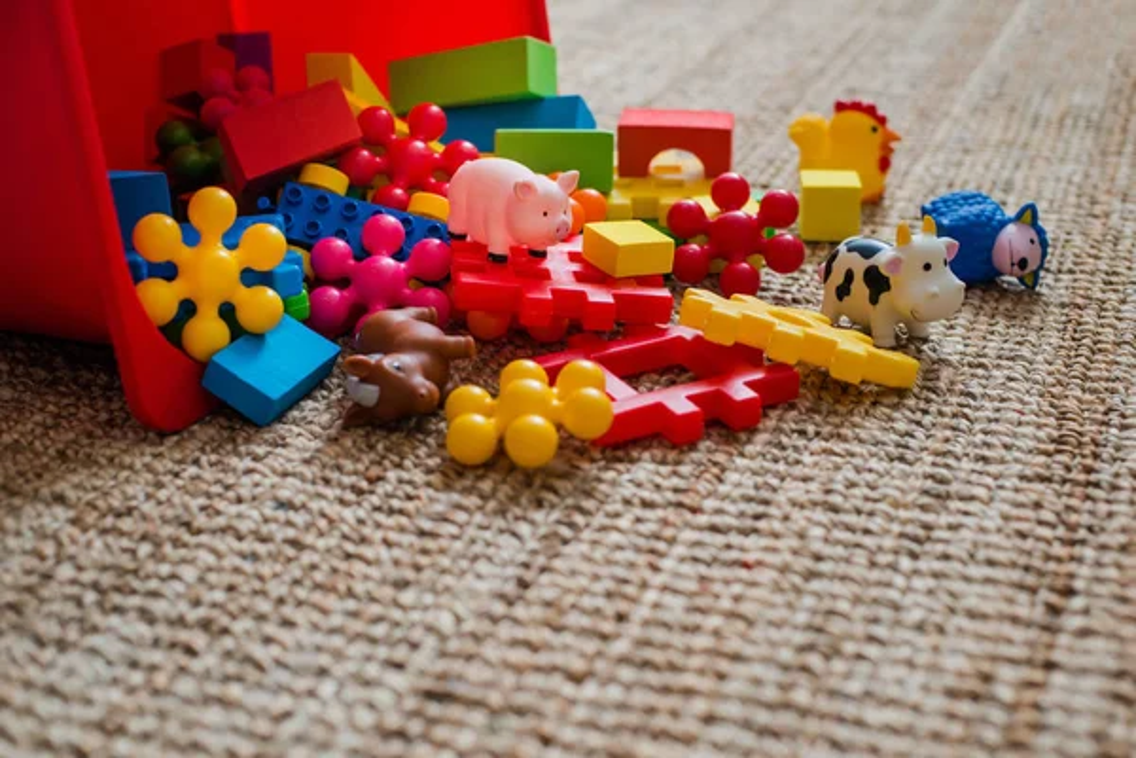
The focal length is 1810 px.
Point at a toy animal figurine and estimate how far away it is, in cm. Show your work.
Position in the image: (892, 283)
Edges: (824, 290), (957, 277)
Size in pixels = √((957 - 824)² + (290 - 277)²) = 134 px
True size ≈ 5.5 cm
Depth = focal length · true size / size in pixels = 1810 · 5.5 / 134 = 74.3 cm
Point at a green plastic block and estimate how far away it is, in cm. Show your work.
Position in the image: (476, 74)
Edges: (390, 86), (555, 65)
Size in pixels = √((555 - 390)² + (86 - 65)²) = 166 px
True size ≈ 8.4 cm
Depth = focal length · true size / size in pixels = 1810 · 8.4 / 166 = 91.6 cm
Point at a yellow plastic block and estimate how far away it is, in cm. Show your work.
Position in the image: (796, 338)
Edges: (682, 304), (917, 374)
Size in pixels = √((917 - 682)² + (374 - 304)²) = 245 px
True size ≈ 9.8 cm
Depth = focal length · true size / size in pixels = 1810 · 9.8 / 245 = 72.4 cm
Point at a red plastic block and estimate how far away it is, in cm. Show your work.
Position in the image: (686, 402)
Edges: (536, 360), (796, 393)
Size in pixels = √((796 - 536)² + (393 - 360)²) = 262 px
True size ≈ 10.3 cm
Depth = focal length · true size / size in pixels = 1810 · 10.3 / 262 = 71.2 cm
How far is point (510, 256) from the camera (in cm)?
77.4
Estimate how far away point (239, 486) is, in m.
0.67
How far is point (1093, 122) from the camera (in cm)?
104.5
